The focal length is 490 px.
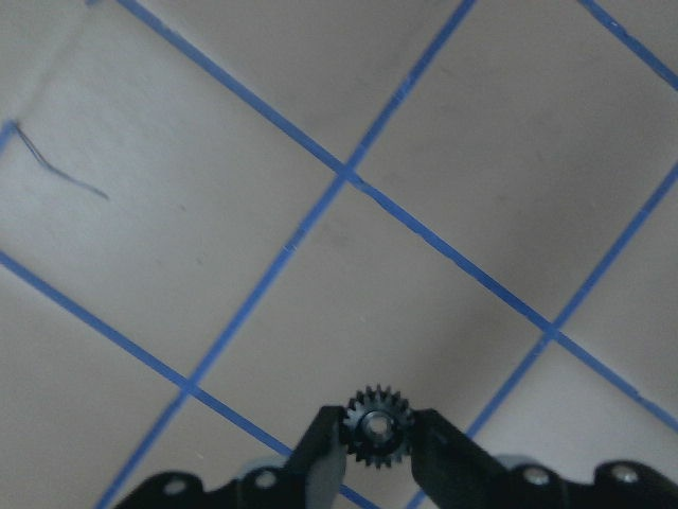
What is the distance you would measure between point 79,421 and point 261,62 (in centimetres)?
36.0

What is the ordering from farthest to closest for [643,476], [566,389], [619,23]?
[566,389] > [619,23] > [643,476]

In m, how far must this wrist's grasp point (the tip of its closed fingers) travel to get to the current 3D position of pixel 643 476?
0.08

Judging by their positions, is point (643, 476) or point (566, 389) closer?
point (643, 476)

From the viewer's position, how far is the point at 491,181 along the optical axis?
43.7 centimetres

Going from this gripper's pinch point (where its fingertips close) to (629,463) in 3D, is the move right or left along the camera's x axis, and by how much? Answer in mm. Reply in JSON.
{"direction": "right", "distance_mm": 50}

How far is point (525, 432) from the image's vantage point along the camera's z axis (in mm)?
471

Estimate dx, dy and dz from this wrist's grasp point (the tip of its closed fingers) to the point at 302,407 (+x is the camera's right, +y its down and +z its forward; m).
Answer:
(-0.048, 0.084, 0.297)

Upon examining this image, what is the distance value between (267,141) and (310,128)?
3.9 centimetres

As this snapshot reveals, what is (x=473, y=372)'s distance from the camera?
1.510 ft

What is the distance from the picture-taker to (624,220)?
44.7 centimetres

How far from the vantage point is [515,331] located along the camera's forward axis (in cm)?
45.7

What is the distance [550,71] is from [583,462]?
0.37 m

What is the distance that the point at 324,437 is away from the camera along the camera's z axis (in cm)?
12.9

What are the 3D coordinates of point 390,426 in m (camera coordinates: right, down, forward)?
(0.015, 0.051, 0.146)

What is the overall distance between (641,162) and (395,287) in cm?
24.7

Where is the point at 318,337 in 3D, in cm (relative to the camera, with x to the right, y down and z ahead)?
(-2.1, 7.6, 44.9)

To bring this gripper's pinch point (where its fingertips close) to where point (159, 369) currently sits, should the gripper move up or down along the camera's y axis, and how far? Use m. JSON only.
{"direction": "down", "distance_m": 0.047}

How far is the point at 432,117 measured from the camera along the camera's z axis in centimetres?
42.7

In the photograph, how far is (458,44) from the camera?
0.42 m

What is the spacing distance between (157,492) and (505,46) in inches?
17.00

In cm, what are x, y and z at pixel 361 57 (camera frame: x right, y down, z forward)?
(1.7, -16.7, 41.8)

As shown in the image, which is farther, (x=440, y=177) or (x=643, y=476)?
(x=440, y=177)

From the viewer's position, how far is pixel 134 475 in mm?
460

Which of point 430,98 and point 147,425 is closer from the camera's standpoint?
point 430,98

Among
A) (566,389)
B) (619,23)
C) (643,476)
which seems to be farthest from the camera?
(566,389)
